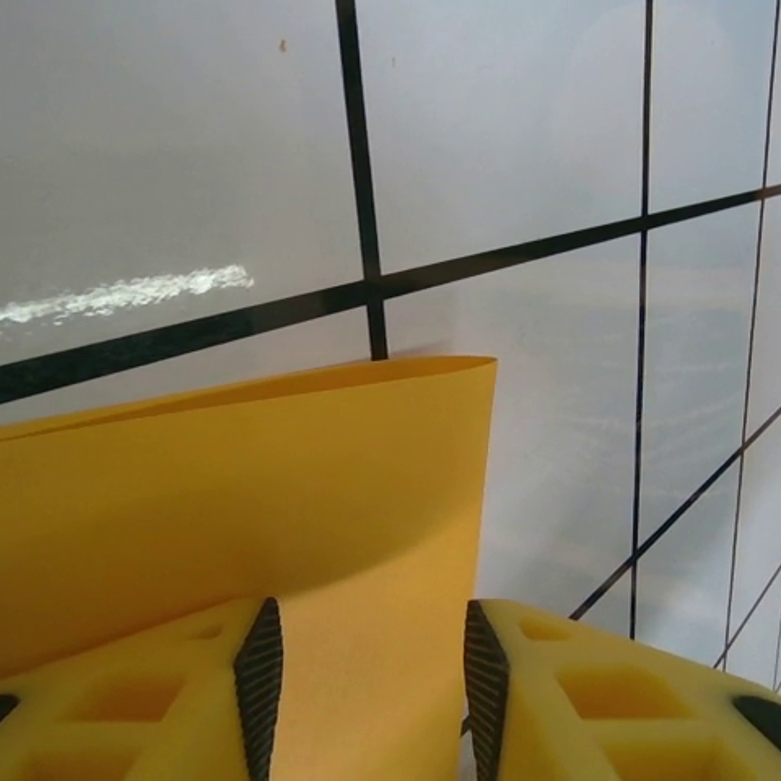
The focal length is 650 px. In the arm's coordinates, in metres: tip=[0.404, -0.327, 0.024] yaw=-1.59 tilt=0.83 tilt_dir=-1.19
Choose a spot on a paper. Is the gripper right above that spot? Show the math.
Paper: at (10, 549)
Going straight down, the gripper lands at: (334, 608)
Offset right in the image ≈ -0.043 m
Offset up in the image ≈ 0.022 m
Image right, in the arm's axes = (cos(yaw), sin(yaw)) = (cos(-1.59), sin(-1.59)) = (-0.019, -1.000)
Image up, in the arm's axes = (-sin(yaw), cos(yaw)) = (1.000, -0.019)
Move = offset right × image right + offset up × image up = -0.043 × (-0.019, -1.000) + 0.022 × (1.000, -0.019) = (0.023, 0.043) m
Goal = tip + move = (0.404, -0.327) + (0.023, 0.043) = (0.427, -0.284) m
Length of the move = √(0.023² + 0.043²) = 0.049 m
Lined up (within 0.02 m)? 0.049 ≥ 0.02, so no
